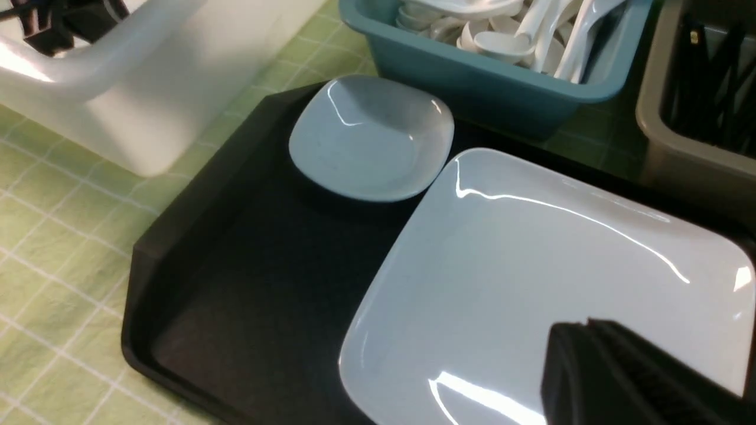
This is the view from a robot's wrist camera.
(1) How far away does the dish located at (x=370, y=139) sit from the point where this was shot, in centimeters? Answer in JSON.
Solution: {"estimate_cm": 47.2}
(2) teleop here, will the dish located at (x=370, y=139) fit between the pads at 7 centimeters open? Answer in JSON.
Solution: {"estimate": false}
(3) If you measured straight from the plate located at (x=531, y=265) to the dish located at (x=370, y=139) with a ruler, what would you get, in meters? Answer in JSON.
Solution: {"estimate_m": 0.177}
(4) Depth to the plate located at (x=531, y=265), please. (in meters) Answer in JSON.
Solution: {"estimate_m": 0.403}
